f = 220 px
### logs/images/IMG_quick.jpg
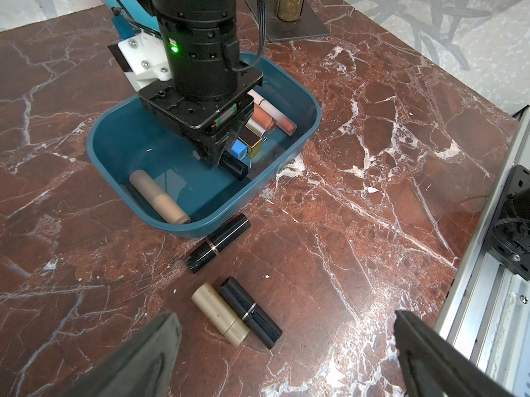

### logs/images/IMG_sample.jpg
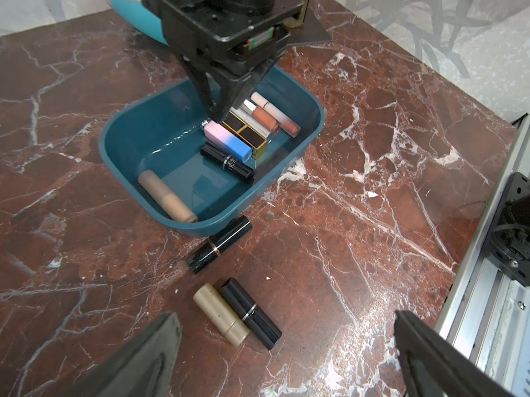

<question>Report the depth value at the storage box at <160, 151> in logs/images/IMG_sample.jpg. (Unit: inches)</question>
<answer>About 11.8 inches</answer>
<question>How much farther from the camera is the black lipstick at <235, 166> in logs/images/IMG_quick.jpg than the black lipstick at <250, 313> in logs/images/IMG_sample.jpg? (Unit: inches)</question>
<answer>2.4 inches</answer>
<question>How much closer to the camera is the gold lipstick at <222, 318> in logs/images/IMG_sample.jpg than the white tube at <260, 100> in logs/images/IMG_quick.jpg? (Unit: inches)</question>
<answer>4.8 inches</answer>
